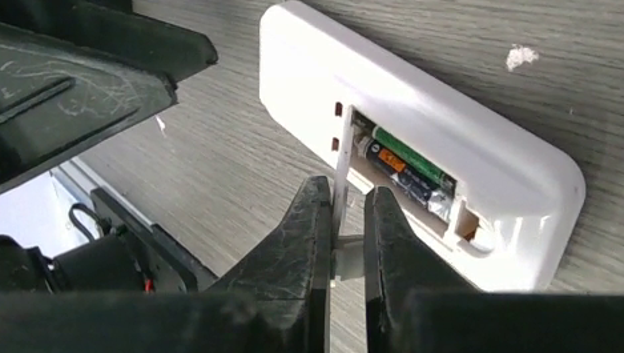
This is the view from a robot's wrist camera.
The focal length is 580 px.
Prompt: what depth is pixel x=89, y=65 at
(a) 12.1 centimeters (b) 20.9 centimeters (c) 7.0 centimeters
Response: b

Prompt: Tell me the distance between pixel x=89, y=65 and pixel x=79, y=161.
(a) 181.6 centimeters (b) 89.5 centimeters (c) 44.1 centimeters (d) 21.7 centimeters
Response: c

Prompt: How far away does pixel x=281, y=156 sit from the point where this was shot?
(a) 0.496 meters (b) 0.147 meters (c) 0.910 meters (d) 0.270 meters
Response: d

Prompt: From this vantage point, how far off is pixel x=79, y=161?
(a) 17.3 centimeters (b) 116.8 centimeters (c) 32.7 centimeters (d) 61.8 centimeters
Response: d

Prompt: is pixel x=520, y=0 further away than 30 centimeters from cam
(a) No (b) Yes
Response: a

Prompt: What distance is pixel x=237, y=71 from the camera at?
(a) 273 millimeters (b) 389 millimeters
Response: a

